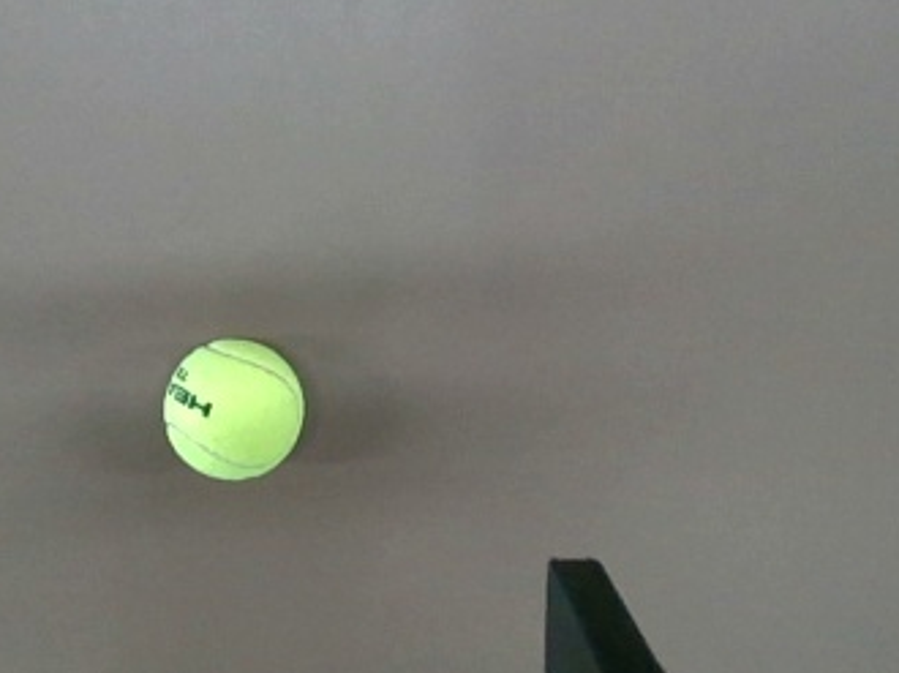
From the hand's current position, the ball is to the left.
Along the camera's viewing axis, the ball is forty-seven centimetres out.
